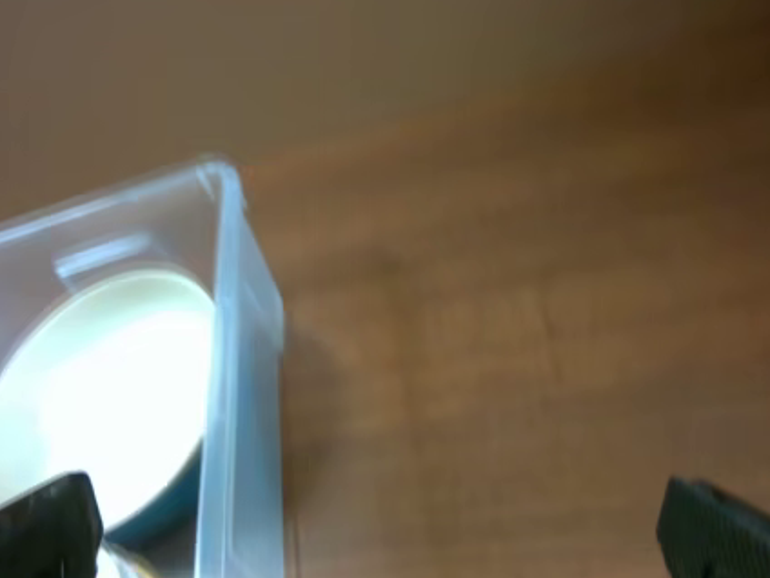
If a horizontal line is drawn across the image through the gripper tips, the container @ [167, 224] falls above it.
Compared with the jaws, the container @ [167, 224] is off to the left.
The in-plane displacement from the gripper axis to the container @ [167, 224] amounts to 0.185 m to the left and 0.079 m down.
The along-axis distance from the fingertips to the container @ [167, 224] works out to 0.378 m.
